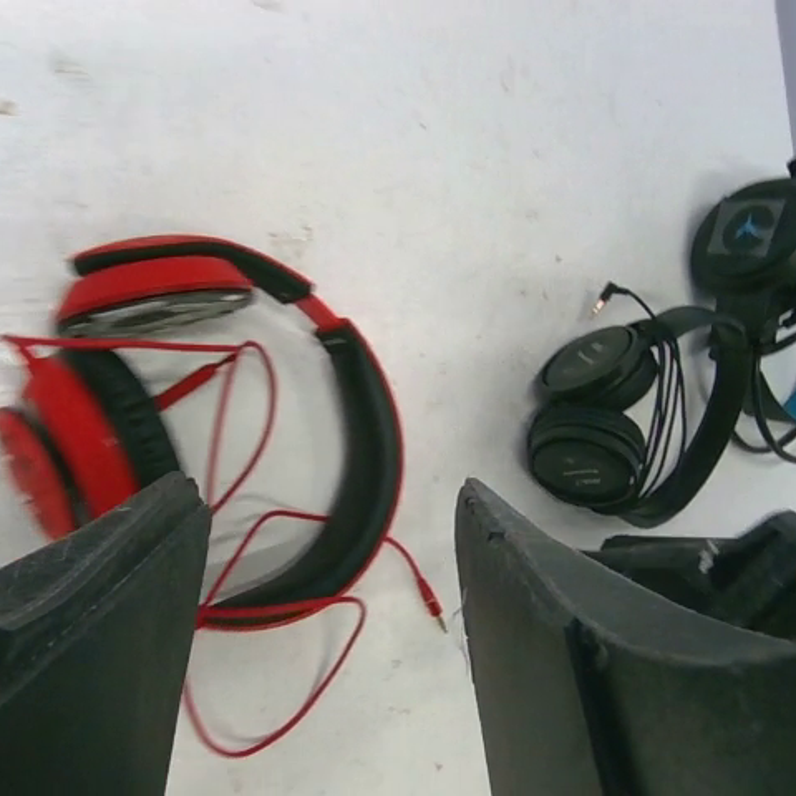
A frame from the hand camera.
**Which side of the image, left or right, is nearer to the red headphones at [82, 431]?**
left

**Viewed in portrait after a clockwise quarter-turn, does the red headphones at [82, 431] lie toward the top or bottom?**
top

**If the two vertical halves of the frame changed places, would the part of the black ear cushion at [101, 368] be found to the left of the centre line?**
no

